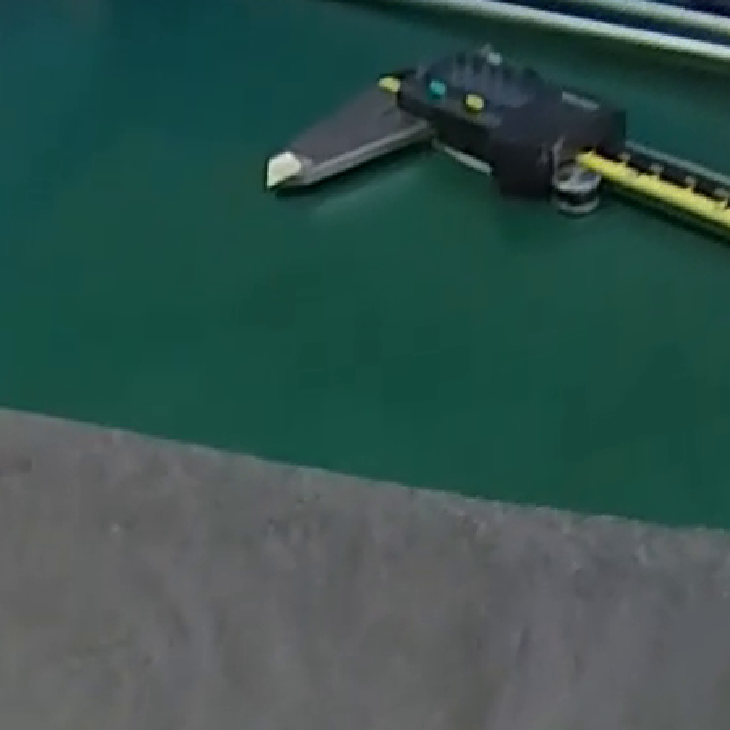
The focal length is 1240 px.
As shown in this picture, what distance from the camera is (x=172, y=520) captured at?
0.729ft

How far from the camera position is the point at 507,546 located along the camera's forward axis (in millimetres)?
204

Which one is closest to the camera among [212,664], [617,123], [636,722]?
[636,722]

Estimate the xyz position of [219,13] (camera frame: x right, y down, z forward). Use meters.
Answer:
(-0.053, -0.128, 0.470)

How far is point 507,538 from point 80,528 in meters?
0.078

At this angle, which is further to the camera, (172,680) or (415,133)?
(415,133)

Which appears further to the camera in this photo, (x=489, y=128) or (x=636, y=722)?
(x=489, y=128)

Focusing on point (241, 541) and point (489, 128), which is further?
point (489, 128)

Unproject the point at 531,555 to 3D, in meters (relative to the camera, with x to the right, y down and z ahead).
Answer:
(0.027, 0.031, 0.202)

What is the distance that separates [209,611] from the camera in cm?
20.8

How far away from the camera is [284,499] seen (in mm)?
219

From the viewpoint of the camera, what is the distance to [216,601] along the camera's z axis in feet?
0.685

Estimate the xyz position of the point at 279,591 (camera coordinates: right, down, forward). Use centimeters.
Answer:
(-1.4, 3.8, 20.8)

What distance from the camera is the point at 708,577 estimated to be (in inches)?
7.76

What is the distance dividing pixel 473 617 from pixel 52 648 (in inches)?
2.82

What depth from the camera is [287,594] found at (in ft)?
0.681

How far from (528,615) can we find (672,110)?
0.201 m

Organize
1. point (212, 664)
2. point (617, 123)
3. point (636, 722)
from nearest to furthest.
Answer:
point (636, 722) < point (212, 664) < point (617, 123)

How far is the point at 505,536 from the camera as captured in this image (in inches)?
8.08

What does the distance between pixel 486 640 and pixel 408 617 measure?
14mm

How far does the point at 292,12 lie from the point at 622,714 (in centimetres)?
32.6

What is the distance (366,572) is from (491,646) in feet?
0.086

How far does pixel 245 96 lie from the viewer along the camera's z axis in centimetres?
47.8
